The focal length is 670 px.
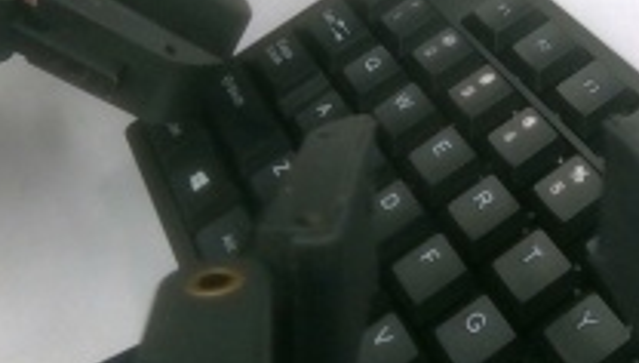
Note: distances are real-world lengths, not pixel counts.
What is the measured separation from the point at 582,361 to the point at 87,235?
155mm

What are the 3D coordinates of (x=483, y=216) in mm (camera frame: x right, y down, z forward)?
(39, 8, 155)

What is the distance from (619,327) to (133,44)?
0.408 feet

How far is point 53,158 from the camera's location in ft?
0.807

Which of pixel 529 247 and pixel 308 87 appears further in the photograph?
pixel 308 87

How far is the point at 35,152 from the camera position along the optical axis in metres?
0.251

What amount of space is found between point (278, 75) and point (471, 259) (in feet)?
0.276

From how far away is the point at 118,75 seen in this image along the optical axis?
0.550ft

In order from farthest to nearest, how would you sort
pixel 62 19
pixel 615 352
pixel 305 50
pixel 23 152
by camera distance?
pixel 23 152 > pixel 305 50 > pixel 62 19 > pixel 615 352

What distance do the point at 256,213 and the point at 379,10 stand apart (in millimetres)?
73

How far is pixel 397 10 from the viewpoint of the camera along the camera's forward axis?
0.648 ft

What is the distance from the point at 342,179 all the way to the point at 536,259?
0.080 metres

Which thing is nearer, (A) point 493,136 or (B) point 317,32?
(A) point 493,136

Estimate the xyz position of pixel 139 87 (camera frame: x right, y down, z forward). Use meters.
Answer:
(-0.043, -0.023, 0.170)

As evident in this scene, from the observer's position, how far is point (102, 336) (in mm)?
203

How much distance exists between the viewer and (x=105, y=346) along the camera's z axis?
0.660ft

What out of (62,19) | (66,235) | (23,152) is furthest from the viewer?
(23,152)

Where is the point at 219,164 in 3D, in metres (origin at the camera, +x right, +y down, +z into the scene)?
(-0.027, -0.005, 0.195)

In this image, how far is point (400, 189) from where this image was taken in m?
0.167

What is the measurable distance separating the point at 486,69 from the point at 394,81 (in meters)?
0.027

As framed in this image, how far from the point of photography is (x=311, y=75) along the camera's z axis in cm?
19.9

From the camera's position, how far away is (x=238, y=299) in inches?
2.71

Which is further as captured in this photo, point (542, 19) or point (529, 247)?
point (542, 19)
